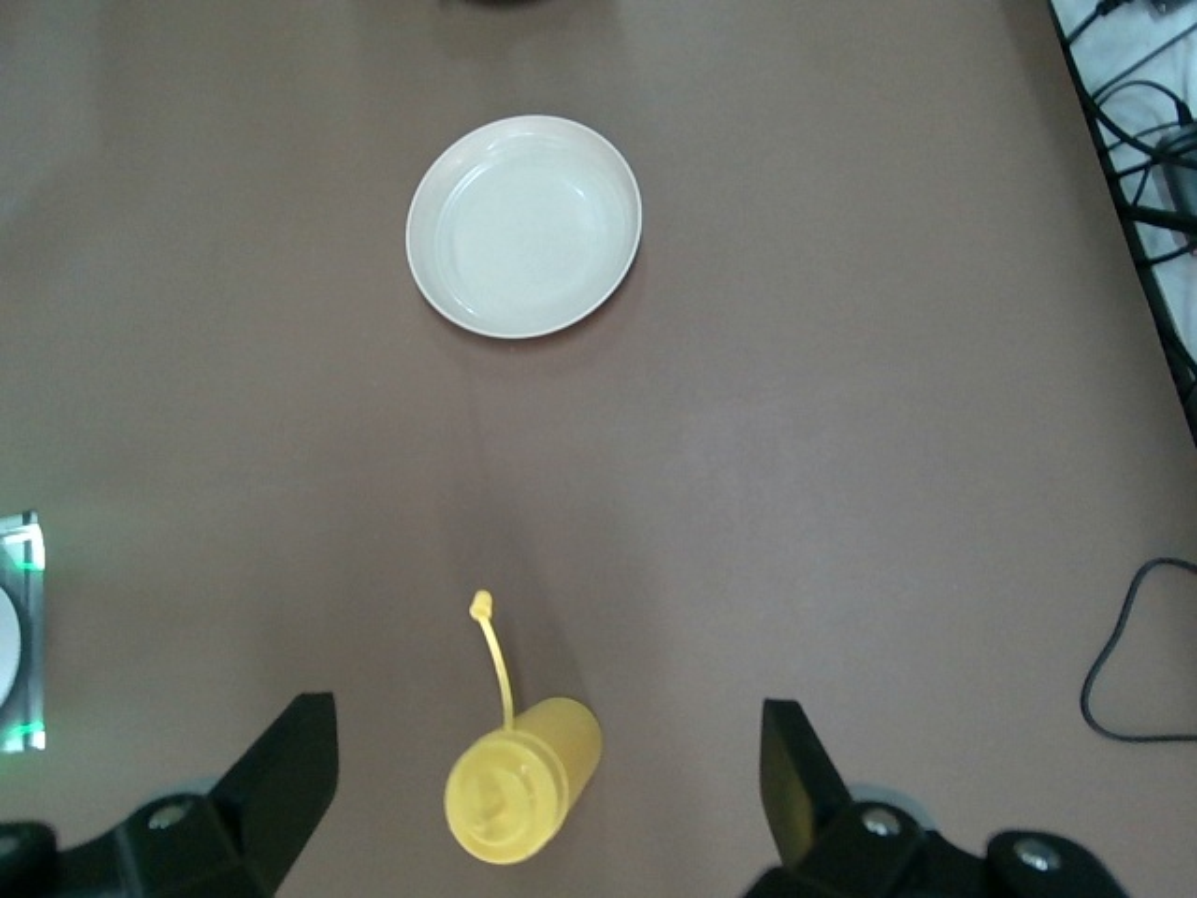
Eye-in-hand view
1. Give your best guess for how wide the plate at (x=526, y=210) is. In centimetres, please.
19.7 cm
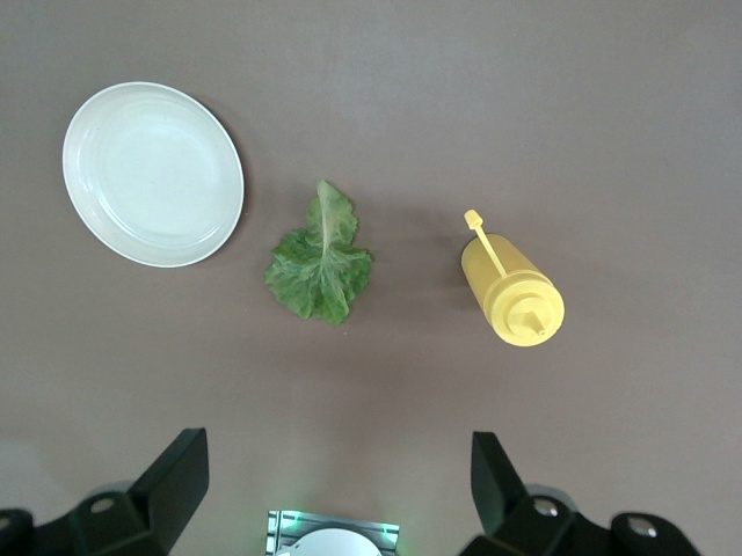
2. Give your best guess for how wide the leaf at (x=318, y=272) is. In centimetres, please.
10.9 cm
